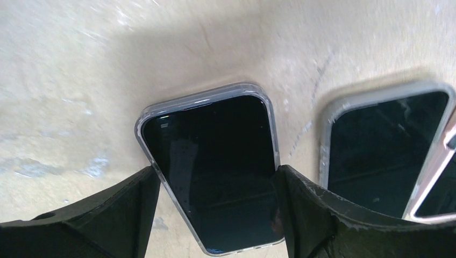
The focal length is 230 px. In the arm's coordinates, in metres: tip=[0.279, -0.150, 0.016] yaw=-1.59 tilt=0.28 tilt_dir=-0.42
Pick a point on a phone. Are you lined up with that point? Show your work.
Phone: pixel (206, 135)
Where the gripper would land: (219, 170)
Offset right in the picture ≈ -0.007 m
Offset up in the picture ≈ 0.028 m
Picture right, in the arm's axes = (cos(yaw), sin(yaw)) = (cos(-1.59), sin(-1.59)) = (-0.019, -1.000)
Picture up, in the arm's axes = (-sin(yaw), cos(yaw)) = (1.000, -0.019)
Move = offset right × picture right + offset up × picture up = -0.007 × (-0.019, -1.000) + 0.028 × (1.000, -0.019) = (0.028, 0.006) m
Target = tip + move = (0.279, -0.150) + (0.028, 0.006) = (0.307, -0.144) m
Length of the move = √(0.028² + 0.006²) = 0.029 m
Lined up (within 0.02 m)? 0.029 ≥ 0.02, so no
